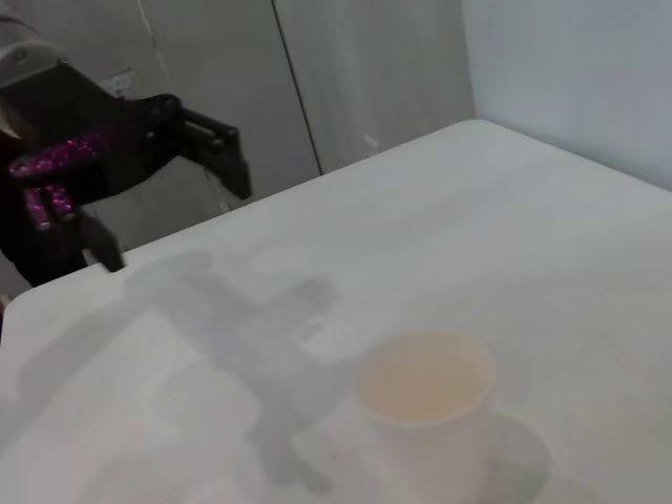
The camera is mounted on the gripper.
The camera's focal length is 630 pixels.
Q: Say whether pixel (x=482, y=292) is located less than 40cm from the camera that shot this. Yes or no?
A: no
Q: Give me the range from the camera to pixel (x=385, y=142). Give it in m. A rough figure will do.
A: roughly 1.29m
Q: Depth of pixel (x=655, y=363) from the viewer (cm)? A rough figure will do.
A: roughly 41cm
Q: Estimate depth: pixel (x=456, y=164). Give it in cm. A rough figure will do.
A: roughly 73cm
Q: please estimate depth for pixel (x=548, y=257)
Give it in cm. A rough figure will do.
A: roughly 53cm
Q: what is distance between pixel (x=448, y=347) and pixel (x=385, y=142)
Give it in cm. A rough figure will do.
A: roughly 97cm
